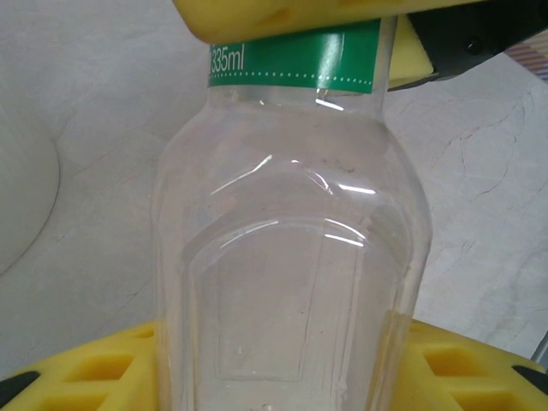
Operator: Estimate the distance between the camera and the spot at pixel (59, 31). [cm] Digits only.
Robot: 38
Operator: camera to the spot at pixel (152, 191) distance pls
[cm] Digits only.
Robot: 31
Operator: I want to know how far the spot at pixel (90, 42) is from the camera. [cm] Digits only.
Robot: 38
Operator: What depth does the camera see the spot at pixel (532, 256) at in cm? Digits only.
Robot: 33
Operator: Which is farther out, the spot at pixel (431, 115) or the spot at pixel (440, 229)?
Robot: spot at pixel (431, 115)
Operator: What is the depth value of the spot at pixel (128, 58) in cm? Digits only.
Robot: 38
